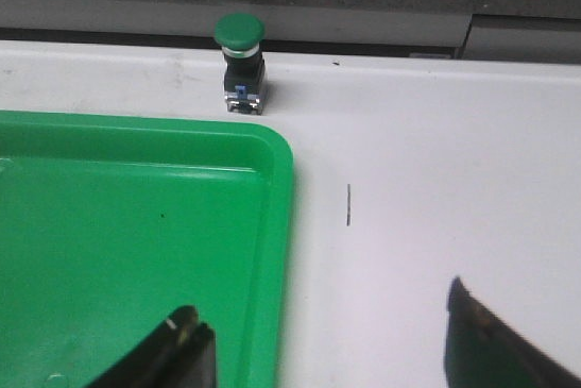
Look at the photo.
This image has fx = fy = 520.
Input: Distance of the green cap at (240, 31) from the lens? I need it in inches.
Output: 15.3
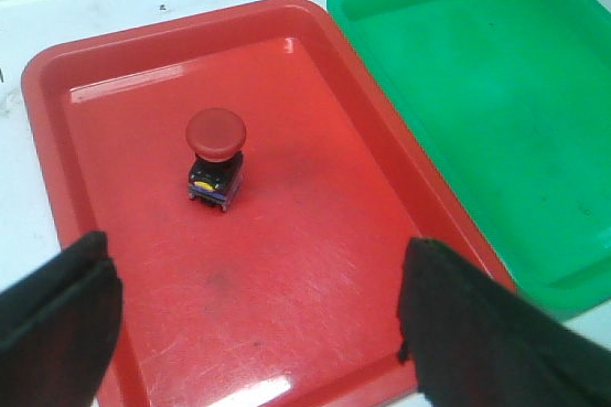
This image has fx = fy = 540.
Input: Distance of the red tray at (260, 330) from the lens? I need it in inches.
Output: 13.6
